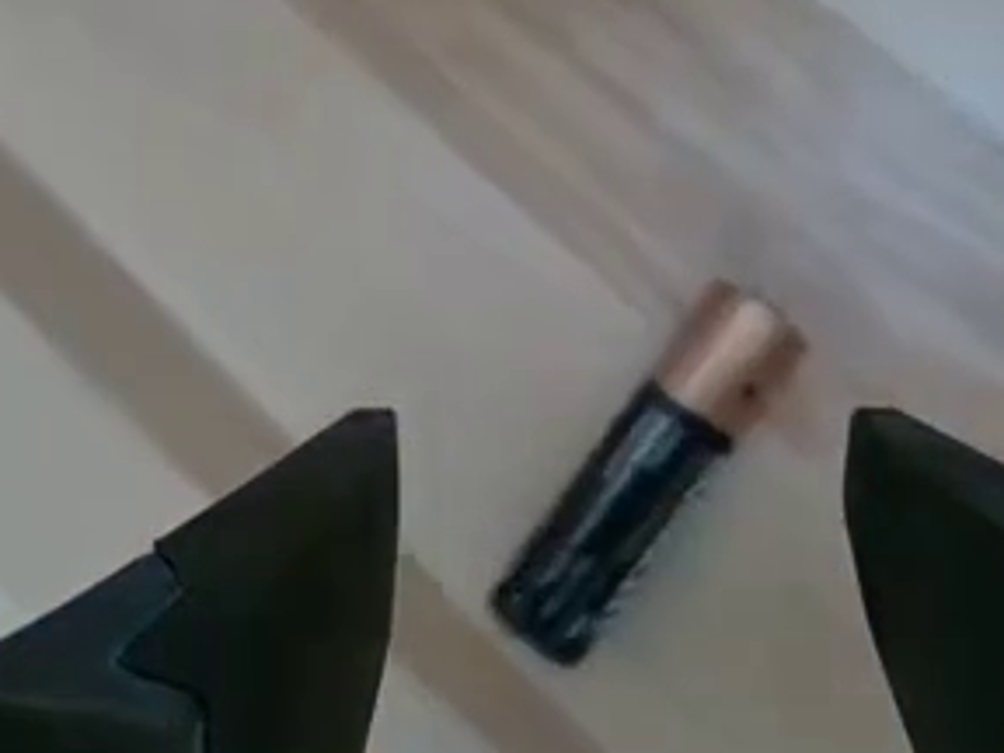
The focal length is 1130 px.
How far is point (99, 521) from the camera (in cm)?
15.5
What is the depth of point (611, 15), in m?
0.153
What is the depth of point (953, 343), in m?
0.138
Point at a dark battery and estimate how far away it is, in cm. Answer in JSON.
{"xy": [695, 406], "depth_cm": 13.7}
